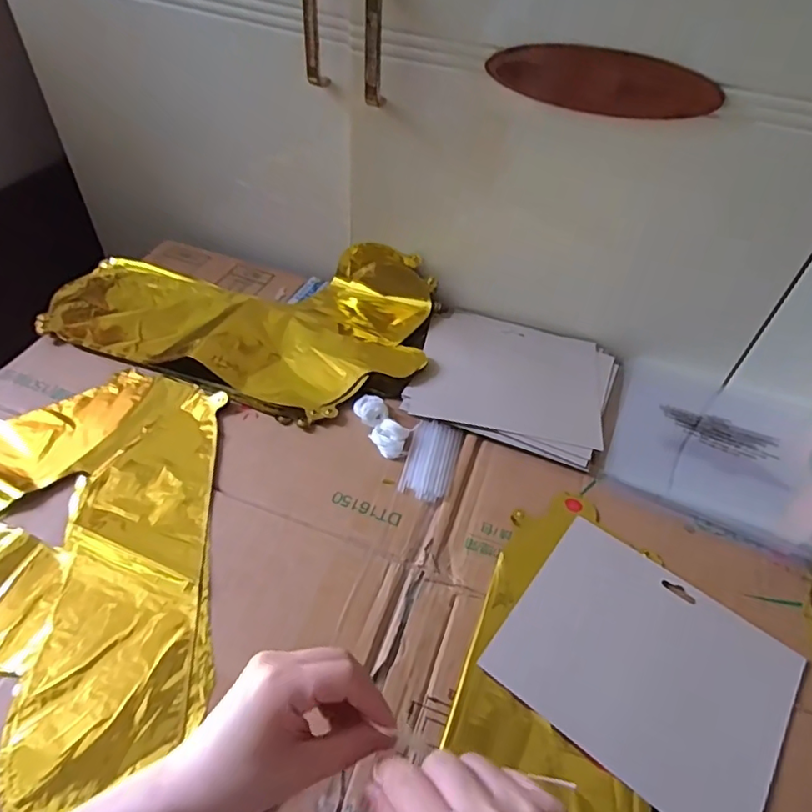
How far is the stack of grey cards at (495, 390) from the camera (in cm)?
60.1
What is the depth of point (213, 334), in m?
0.614
